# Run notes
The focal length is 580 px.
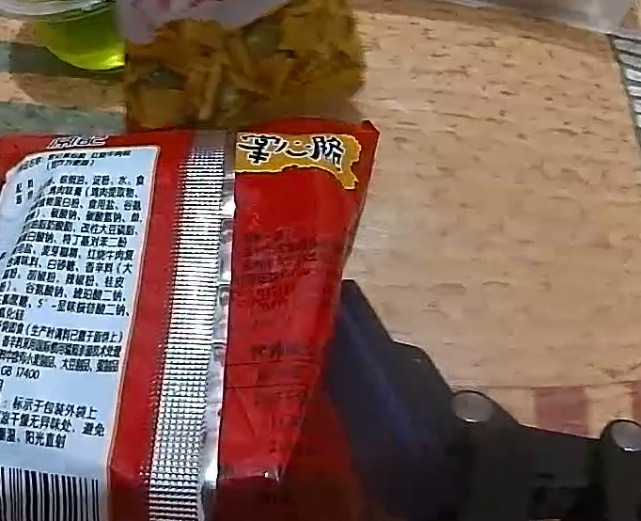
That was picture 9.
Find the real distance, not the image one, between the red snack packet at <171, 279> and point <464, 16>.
5.0 inches
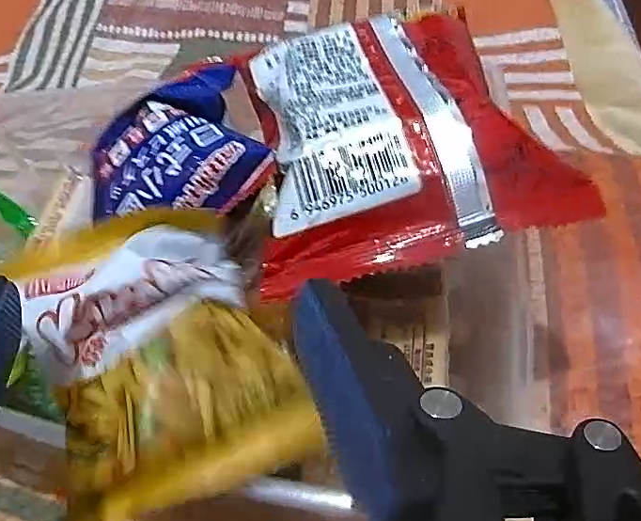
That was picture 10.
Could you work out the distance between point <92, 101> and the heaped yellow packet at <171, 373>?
14.7 inches
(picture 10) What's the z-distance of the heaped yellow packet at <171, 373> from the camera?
5.1 inches
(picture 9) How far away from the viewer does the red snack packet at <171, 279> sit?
3.7 inches
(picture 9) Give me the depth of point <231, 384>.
3.5 inches
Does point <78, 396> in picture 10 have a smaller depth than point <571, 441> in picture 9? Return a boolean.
false
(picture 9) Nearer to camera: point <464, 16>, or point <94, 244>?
point <94, 244>
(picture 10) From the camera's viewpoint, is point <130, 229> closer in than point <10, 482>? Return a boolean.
true
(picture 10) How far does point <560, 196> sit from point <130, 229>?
4.6 inches
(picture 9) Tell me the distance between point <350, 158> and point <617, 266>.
3.2 inches
